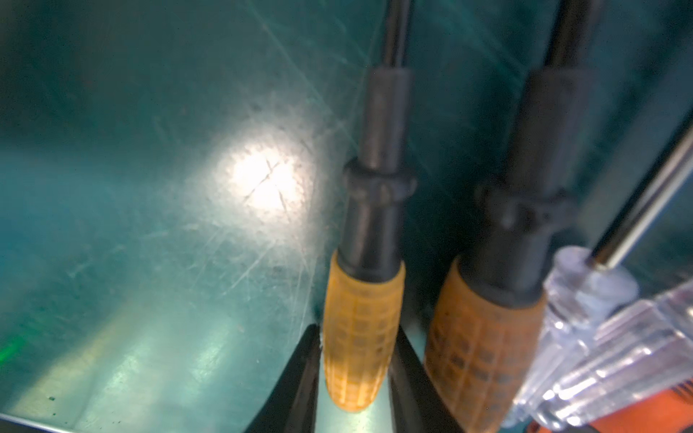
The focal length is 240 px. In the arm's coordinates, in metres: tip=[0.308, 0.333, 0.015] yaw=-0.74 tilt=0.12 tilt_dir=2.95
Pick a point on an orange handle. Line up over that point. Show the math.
Orange handle: pixel (345, 345)
Going straight down, the gripper lands at: (357, 350)
Offset right in the image ≈ -0.004 m
Offset up in the image ≈ 0.024 m
Image right, in the arm's axes = (cos(yaw), sin(yaw)) = (cos(-0.74), sin(-0.74)) = (0.738, -0.674)
Image up, in the arm's axes = (-sin(yaw), cos(yaw)) = (0.674, 0.738)
Move = offset right × image right + offset up × image up = -0.004 × (0.738, -0.674) + 0.024 × (0.674, 0.738) = (0.013, 0.020) m
Target = tip + move = (0.308, 0.333) + (0.013, 0.020) = (0.321, 0.353) m
Distance to move = √(0.013² + 0.020²) = 0.024 m
Lined up to begin with (within 0.02 m)? 0.024 ≥ 0.02, so no
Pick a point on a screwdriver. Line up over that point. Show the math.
Screwdriver: pixel (484, 329)
Going straight down, the gripper lands at: (357, 350)
Offset right in the image ≈ 0.031 m
Offset up in the image ≈ 0.039 m
Image right, in the arm's axes = (cos(yaw), sin(yaw)) = (cos(-0.74), sin(-0.74)) = (0.738, -0.674)
Image up, in the arm's axes = (-sin(yaw), cos(yaw)) = (0.674, 0.738)
Move = offset right × image right + offset up × image up = 0.031 × (0.738, -0.674) + 0.039 × (0.674, 0.738) = (0.049, 0.008) m
Target = tip + move = (0.308, 0.333) + (0.049, 0.008) = (0.357, 0.341) m
Distance to move = √(0.049² + 0.008²) = 0.050 m
Lined up to begin with (within 0.02 m)? 0.050 ≥ 0.02, so no
